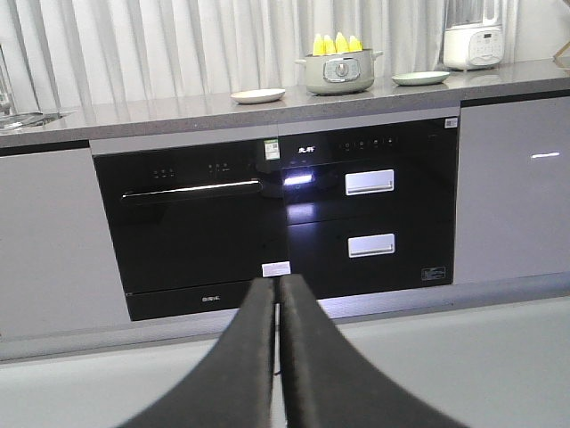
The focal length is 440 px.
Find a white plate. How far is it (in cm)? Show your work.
Location: (260, 95)
Endpoints: (232, 98), (283, 94)
Apparent size = sqrt((283 - 232)^2 + (98 - 94)^2) = 51 px
True size ≈ 17.6 cm
Distance = focal length * true size / apparent size = 440 * 17.6 / 51 = 151.8 cm
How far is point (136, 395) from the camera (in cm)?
140.0
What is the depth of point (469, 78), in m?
1.611
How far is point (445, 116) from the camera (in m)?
1.426
